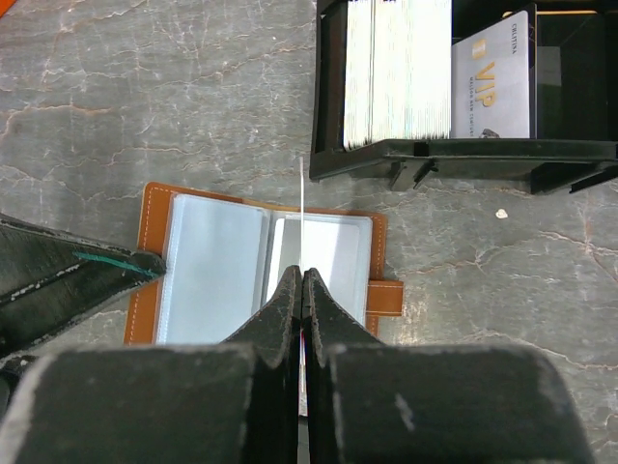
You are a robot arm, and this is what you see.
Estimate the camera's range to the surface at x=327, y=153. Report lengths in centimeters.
21.3 cm
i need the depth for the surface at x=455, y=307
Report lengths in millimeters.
242 mm
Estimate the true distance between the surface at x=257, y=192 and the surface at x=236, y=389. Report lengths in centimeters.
23.5 cm
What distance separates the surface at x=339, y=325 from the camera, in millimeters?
90 mm
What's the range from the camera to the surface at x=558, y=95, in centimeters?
21.9 cm
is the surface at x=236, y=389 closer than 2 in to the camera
Yep
